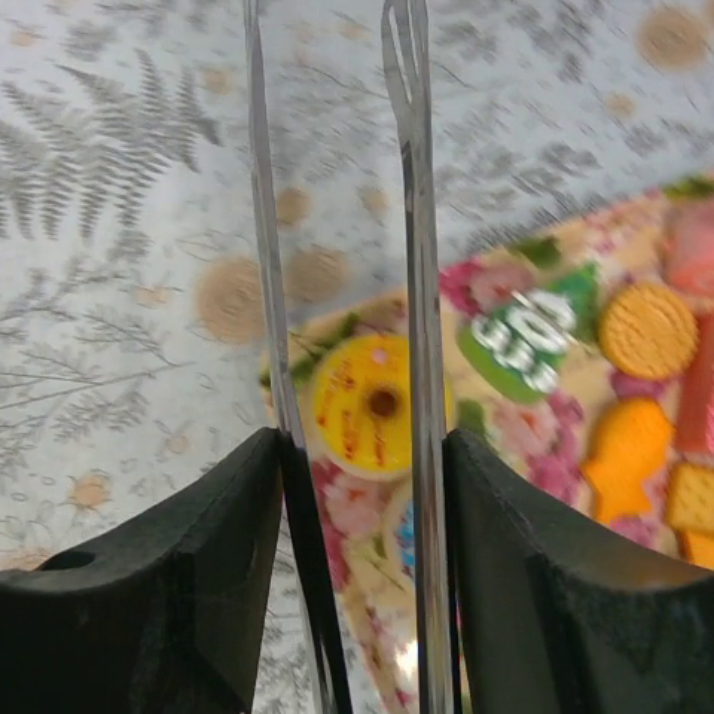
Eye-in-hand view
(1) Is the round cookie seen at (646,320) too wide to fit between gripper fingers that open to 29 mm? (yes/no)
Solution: yes
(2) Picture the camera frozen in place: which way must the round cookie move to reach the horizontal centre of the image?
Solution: left
